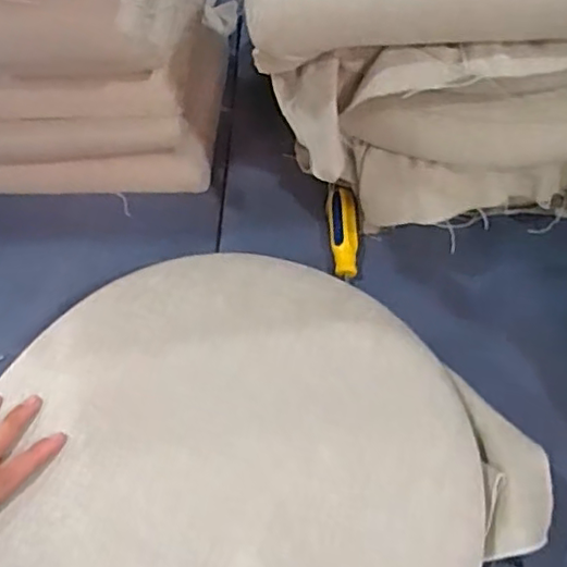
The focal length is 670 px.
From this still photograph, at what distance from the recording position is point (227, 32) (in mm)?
1047

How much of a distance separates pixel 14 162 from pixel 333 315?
1.540 feet

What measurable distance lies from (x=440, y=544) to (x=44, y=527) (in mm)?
302

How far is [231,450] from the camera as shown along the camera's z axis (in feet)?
1.85

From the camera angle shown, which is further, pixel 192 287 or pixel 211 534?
pixel 192 287

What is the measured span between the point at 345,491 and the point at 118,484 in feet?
0.59

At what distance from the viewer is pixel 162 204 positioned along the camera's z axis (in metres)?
0.86

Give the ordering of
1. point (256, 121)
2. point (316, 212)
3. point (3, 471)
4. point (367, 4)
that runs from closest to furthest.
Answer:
point (367, 4), point (3, 471), point (316, 212), point (256, 121)

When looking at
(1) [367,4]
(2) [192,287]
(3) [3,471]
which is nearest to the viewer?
(1) [367,4]

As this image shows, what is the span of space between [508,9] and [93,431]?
1.623ft

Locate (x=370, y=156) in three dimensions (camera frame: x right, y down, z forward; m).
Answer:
(0.090, -0.134, 0.685)

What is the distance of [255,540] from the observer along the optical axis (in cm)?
53.0

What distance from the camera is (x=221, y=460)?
1.842 feet

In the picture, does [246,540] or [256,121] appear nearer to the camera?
[246,540]

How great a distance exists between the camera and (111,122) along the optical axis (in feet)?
2.52

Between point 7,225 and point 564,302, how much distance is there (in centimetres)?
65.9

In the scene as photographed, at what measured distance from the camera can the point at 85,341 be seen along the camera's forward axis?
0.66 m

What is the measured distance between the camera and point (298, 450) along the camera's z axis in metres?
0.56

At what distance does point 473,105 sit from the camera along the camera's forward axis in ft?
2.07

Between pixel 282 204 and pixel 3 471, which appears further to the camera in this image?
pixel 282 204

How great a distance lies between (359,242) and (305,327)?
21.3 cm

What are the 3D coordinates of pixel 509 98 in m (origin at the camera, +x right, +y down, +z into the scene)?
(0.215, -0.177, 0.622)

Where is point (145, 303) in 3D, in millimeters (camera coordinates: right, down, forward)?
(-137, 16, 674)
